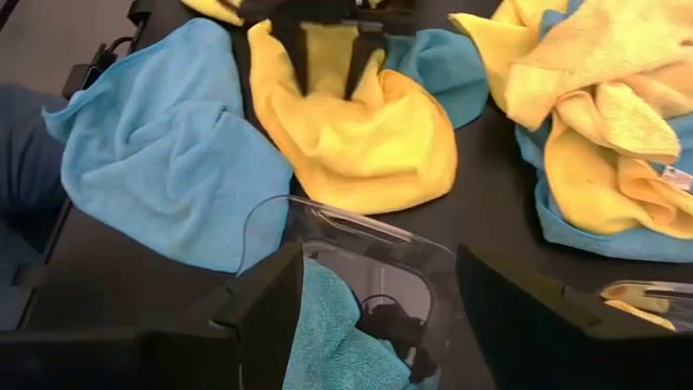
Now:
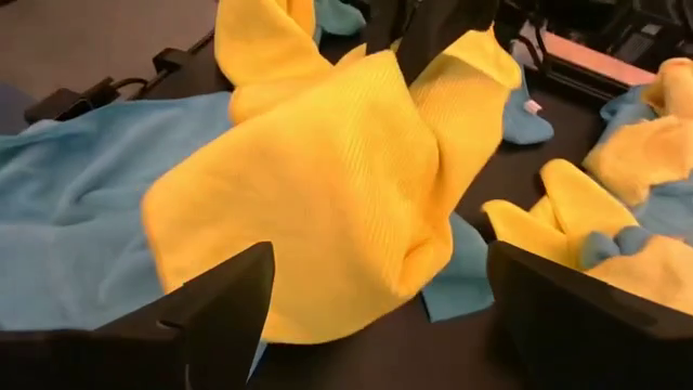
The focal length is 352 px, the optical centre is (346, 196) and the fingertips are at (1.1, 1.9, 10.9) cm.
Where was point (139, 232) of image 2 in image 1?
[175, 144]
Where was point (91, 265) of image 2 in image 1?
[155, 177]
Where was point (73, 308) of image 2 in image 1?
[156, 206]
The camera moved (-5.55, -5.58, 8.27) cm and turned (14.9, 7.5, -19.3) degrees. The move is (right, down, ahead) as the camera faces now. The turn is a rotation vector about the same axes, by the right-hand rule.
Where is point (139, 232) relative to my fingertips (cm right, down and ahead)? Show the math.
Same point in image 1: (175, 144)
Lens distortion: small
With the camera's turn undone = (175, 144) rotated by (-14.9, -7.5, 19.3) degrees = (133, 170)
Parallax in y = 170 - 232 = -62 px
Pixels from centre = 170 - 196 = -26 px
Depth = (focal length × move down - pixels from centre × move ahead) / parallax = (352 × (-5.58) - (-26) × 8.27) / (-62) = (-1964.16 - (-215.02)) / (-62) = -1749.14 / (-62) = 28.2 cm
Right of the camera ≈ -16.8 cm
Down from the camera ≈ 2.9 cm
Offset = (right, down, depth) - fingertips = (-16.8, 2.9, 28.2) - (1.1, 1.9, 10.9) = (-17.9, 1.0, 17.3) cm
Between the fingers? no
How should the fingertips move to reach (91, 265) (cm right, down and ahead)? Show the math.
Same point in image 1: (155, 177)
Lens distortion: small
With the camera's turn undone = (155, 177) rotated by (-14.9, -7.5, 19.3) degrees = (95, 194)
Parallax in y = 194 - 265 = -71 px
Pixels from centre = 194 - 196 = -2 px
Depth = (focal length × move down - pixels from centre × move ahead) / parallax = (352 × (-5.58) - (-2) × 8.27) / (-71) = (-1964.16 - (-16.54)) / (-71) = -1947.62 / (-71) = 27.4 cm
Right of the camera ≈ -20.2 cm
Down from the camera ≈ 5.4 cm
Offset = (right, down, depth) - fingertips = (-20.2, 5.4, 27.4) - (1.1, 1.9, 10.9) = (-21.3, 3.5, 16.5) cm
Between the fingers? no
